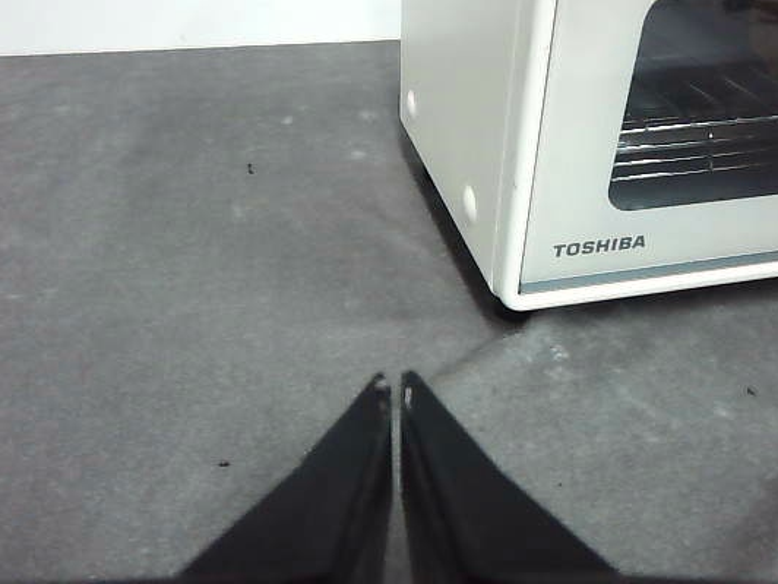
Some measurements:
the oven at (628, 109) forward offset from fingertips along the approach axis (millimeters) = 135
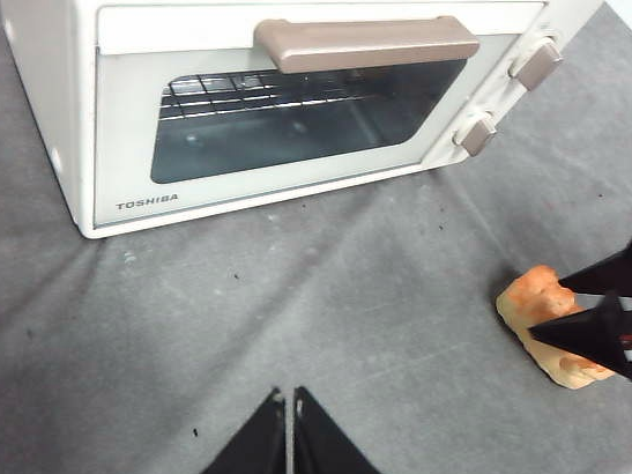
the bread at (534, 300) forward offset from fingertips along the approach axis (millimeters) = 282
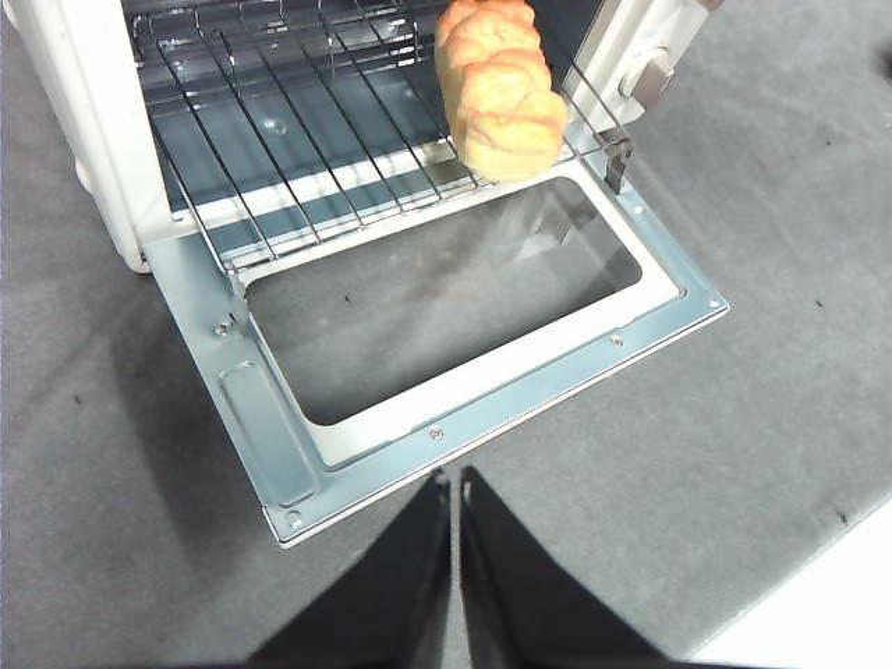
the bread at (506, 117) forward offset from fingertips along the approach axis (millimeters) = 201
